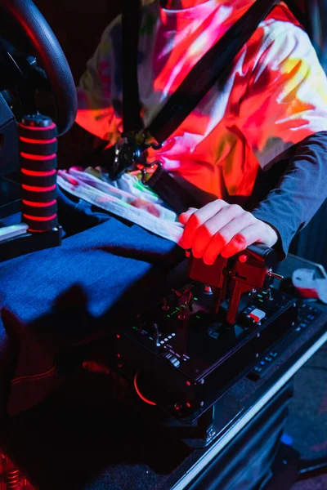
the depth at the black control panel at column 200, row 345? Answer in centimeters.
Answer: 78.9 centimeters
